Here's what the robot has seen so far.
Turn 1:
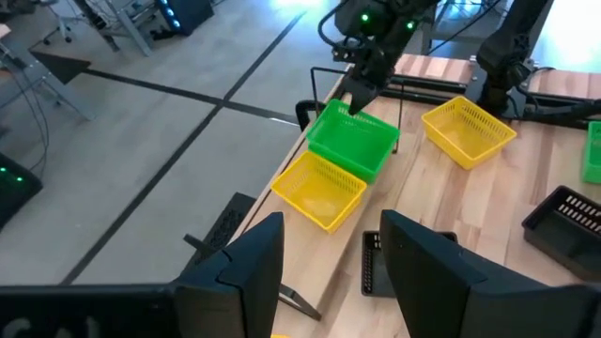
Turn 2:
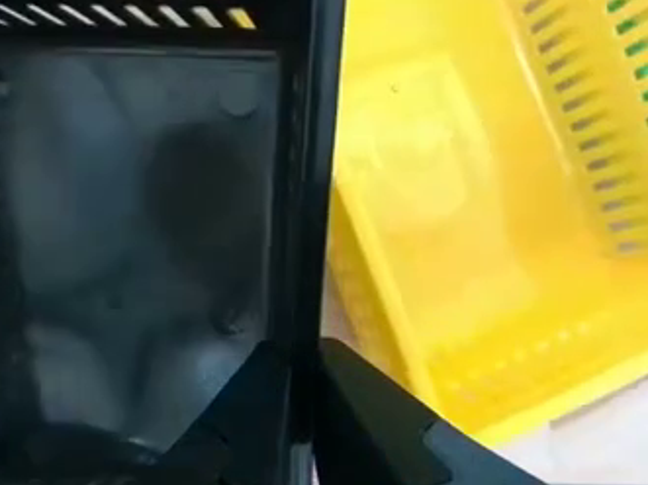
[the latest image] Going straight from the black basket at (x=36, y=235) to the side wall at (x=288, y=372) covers 0.09 meters.
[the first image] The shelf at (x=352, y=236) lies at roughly 0.57 meters from the camera.
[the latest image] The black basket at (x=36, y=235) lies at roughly 0.15 meters from the camera.
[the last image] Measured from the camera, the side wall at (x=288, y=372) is 0.09 meters away.
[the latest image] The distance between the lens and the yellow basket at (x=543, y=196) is 0.26 meters.
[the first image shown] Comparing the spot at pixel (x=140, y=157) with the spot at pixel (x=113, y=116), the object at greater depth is the spot at pixel (x=113, y=116).
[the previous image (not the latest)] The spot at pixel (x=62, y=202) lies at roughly 2.11 meters from the camera.
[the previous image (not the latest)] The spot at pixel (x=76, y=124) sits 2.66 meters from the camera.
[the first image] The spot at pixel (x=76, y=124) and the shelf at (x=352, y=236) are 3.01 meters apart.
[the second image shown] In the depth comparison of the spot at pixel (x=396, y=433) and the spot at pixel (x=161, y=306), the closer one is the spot at pixel (x=396, y=433).
